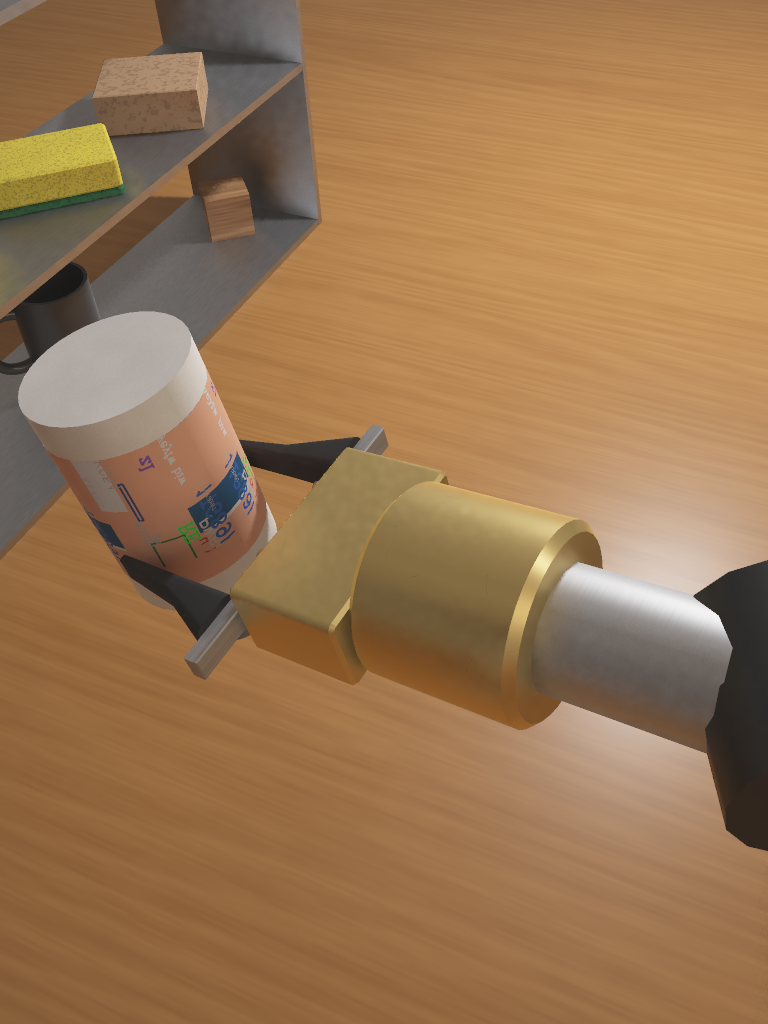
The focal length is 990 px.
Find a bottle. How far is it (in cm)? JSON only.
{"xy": [149, 449], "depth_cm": 32.7}
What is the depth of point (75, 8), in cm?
153.8
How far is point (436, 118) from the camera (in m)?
1.21
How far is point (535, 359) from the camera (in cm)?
86.4
